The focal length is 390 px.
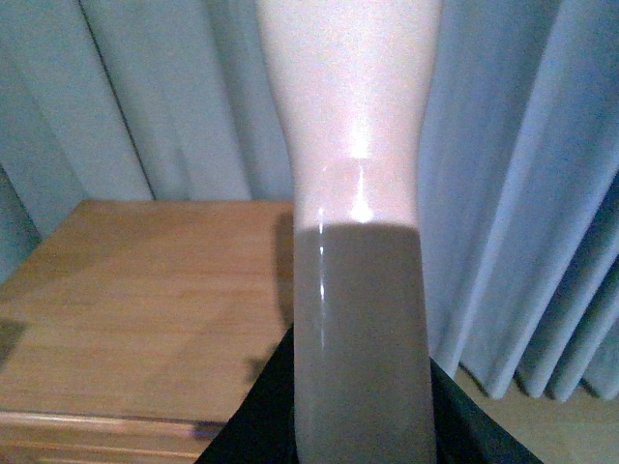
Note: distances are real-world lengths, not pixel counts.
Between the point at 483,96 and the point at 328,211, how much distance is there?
0.555 m

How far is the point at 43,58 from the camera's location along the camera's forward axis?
1.735 ft

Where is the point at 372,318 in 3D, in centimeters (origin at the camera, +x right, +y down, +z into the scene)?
(1.1, 1.4, 6.5)

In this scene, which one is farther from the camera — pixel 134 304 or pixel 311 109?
pixel 134 304

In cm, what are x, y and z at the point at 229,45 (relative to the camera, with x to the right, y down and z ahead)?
(-10.7, -25.5, 51.1)

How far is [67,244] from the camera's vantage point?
0.593 meters

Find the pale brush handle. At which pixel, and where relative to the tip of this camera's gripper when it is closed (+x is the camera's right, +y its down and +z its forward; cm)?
(352, 194), offset (0.0, -3.0, -3.0)

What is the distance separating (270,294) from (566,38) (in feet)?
1.500

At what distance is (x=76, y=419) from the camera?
382 millimetres

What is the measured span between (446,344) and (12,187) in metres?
0.914

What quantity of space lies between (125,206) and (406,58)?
0.670m

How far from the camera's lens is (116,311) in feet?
1.581

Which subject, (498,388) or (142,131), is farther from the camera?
(498,388)

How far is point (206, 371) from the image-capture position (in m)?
0.414

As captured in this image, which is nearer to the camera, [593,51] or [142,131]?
[593,51]

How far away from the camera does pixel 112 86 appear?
56.3 cm

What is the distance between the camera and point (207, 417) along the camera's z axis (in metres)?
0.377

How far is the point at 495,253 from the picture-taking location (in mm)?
655
